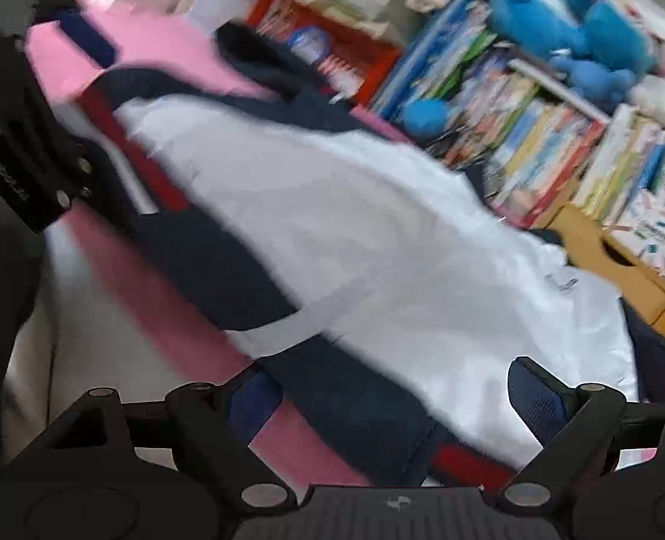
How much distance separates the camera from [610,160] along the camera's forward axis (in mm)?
633

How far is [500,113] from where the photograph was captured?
27.14 inches

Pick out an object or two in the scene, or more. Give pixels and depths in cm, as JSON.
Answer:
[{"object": "bookshelf", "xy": [657, 204], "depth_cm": 55.1}]

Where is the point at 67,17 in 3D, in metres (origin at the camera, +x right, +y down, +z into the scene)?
(-0.148, -0.131, 0.181)

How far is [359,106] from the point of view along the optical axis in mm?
744

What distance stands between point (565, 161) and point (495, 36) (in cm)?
25.0

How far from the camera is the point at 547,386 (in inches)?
3.98

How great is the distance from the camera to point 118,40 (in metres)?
0.396

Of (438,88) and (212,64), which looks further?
(438,88)

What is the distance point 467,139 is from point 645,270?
0.369 metres

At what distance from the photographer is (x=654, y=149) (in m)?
0.589

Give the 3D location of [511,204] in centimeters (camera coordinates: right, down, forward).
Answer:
(28.3, -10.5, 67.0)

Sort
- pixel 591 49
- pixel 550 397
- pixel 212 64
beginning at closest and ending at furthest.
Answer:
pixel 550 397, pixel 212 64, pixel 591 49

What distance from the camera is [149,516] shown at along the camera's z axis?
52 mm

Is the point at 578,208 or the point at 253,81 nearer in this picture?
the point at 253,81

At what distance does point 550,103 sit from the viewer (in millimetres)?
653

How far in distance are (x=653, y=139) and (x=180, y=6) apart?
2.911ft

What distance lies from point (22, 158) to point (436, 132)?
0.668 metres
